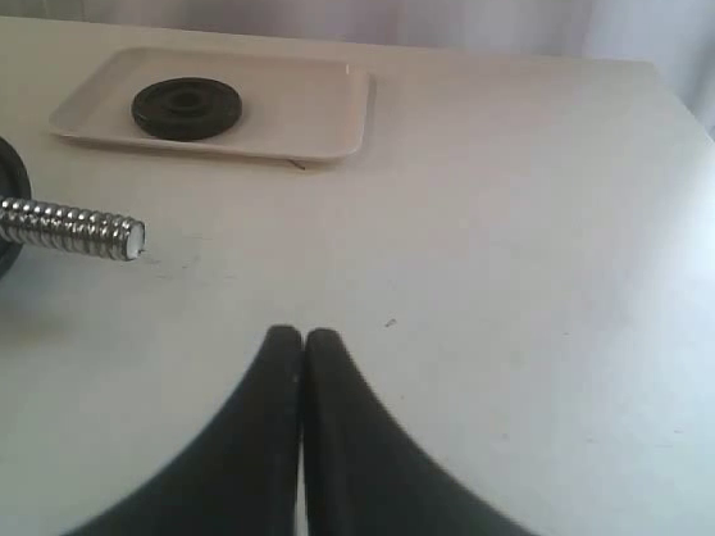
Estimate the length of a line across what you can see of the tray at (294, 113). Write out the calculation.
True size ≈ 26.3 cm
Edges: (73, 93), (365, 114)
Size in the image = sqrt((365 - 73)^2 + (114 - 93)^2) = 293 px
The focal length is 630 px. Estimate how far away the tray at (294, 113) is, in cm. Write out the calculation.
Distance = focal length * true size / size in the image = 630 * 26.3 / 293 = 56.5 cm
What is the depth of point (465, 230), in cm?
41.2
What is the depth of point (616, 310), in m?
0.35
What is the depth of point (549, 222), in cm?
41.9
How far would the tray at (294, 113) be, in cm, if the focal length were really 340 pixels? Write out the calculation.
Distance = focal length * true size / size in the image = 340 * 26.3 / 293 = 30.5 cm
